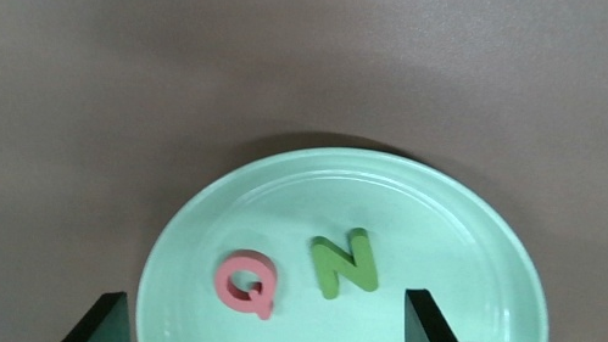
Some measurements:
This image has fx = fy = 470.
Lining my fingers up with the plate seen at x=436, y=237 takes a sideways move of 7.9 cm right.
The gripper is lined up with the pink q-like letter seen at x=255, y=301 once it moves 1.1 cm left and 4.0 cm down.
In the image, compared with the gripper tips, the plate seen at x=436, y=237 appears higher.
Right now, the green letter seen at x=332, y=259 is 7.6 cm from the gripper tips.
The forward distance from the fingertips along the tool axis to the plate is 6.6 cm.
